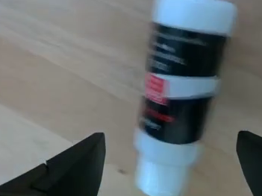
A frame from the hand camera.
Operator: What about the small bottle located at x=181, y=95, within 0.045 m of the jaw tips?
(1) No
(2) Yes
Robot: 2
